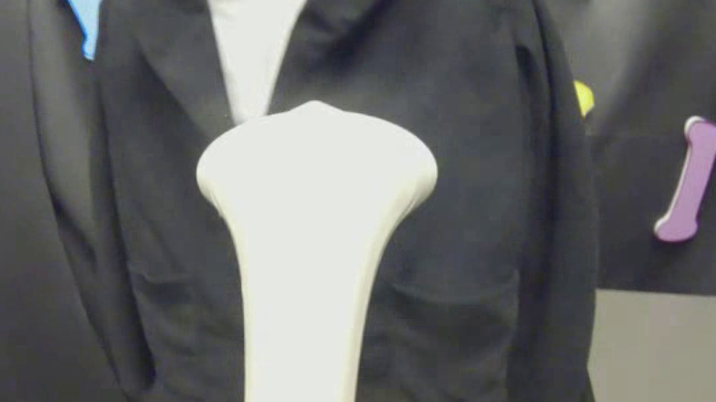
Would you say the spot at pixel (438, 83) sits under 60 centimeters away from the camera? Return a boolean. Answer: true
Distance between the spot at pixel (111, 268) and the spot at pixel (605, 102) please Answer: 79.7 centimeters
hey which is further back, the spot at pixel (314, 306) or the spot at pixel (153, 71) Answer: the spot at pixel (153, 71)
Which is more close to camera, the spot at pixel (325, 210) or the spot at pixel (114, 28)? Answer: the spot at pixel (325, 210)
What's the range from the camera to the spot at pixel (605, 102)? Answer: 64.3 centimeters
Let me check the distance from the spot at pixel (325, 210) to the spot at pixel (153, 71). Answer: 25.3 centimeters
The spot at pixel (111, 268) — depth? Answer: 37.1 centimeters
